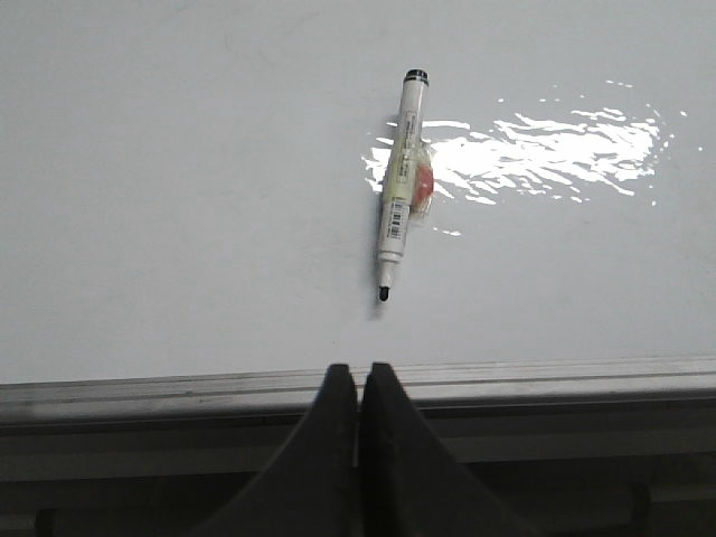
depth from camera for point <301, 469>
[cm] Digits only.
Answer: 7.5
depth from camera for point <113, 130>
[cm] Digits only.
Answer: 34.4
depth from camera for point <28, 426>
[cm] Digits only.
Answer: 28.4
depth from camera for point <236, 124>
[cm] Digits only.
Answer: 34.7
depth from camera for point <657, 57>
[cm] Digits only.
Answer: 37.0
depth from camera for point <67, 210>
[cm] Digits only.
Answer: 32.5
